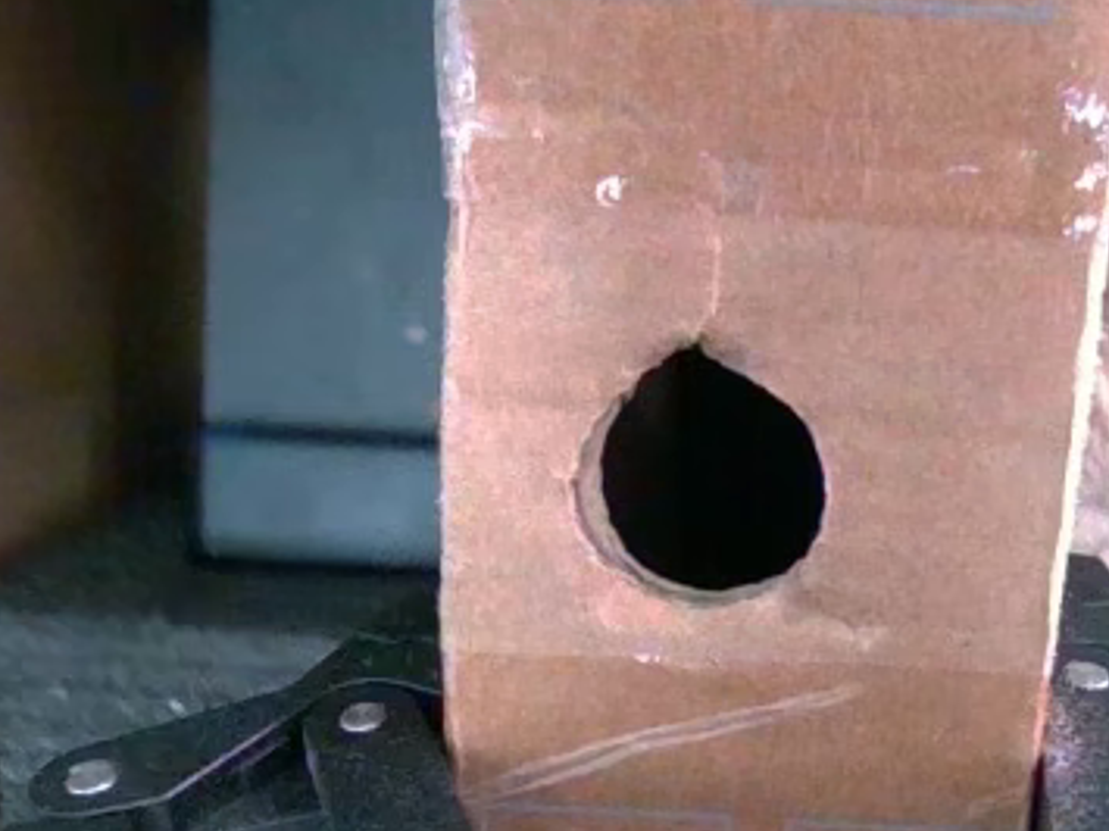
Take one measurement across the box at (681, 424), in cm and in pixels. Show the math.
Physical size ≈ 4.8 cm
Edge pixels: (445, 424), (1079, 424)
Size in the image = 1079 - 445 = 634 px
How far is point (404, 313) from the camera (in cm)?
41.7
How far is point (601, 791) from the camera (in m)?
0.113
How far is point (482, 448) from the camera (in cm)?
10.5
